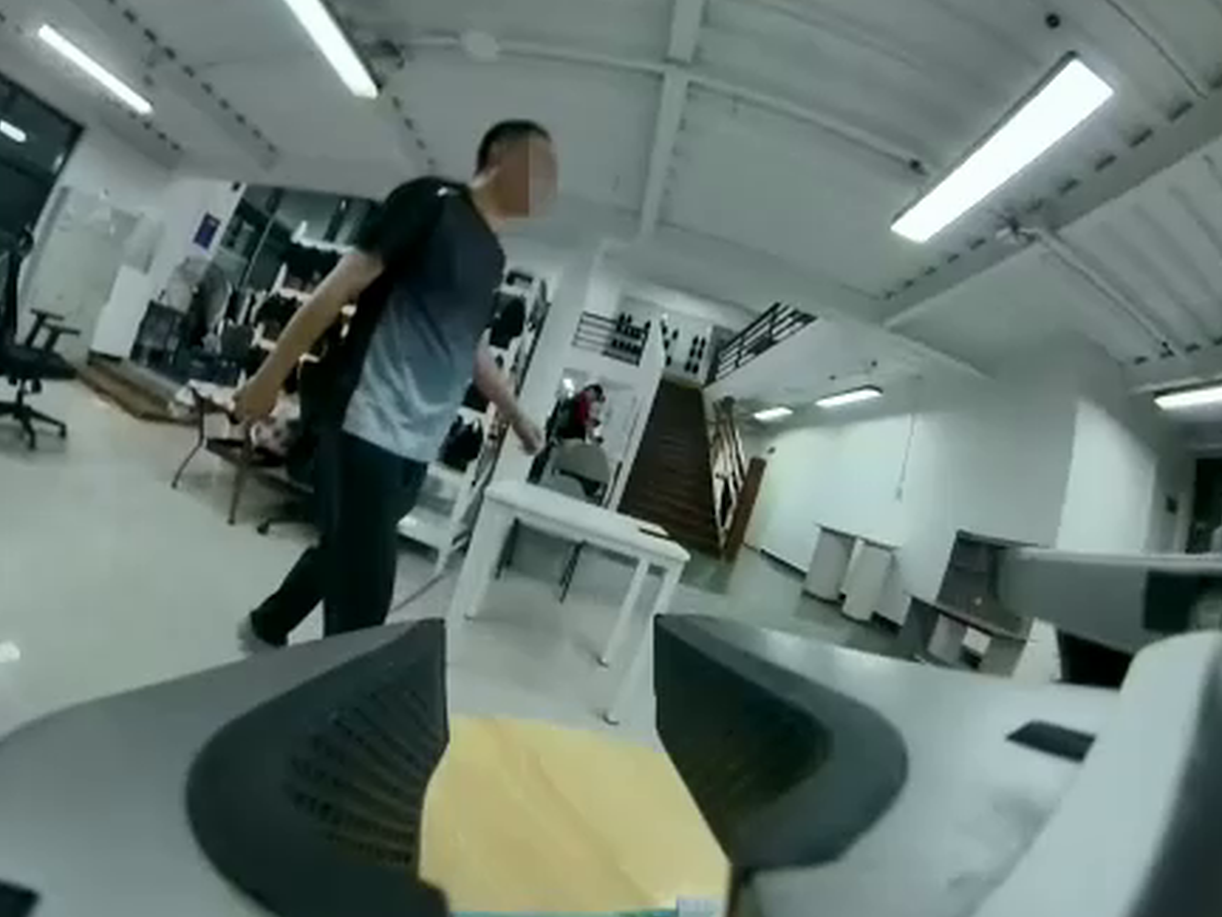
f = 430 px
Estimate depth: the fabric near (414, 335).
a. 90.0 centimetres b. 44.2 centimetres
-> a.
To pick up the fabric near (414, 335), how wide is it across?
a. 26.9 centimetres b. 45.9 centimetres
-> a.
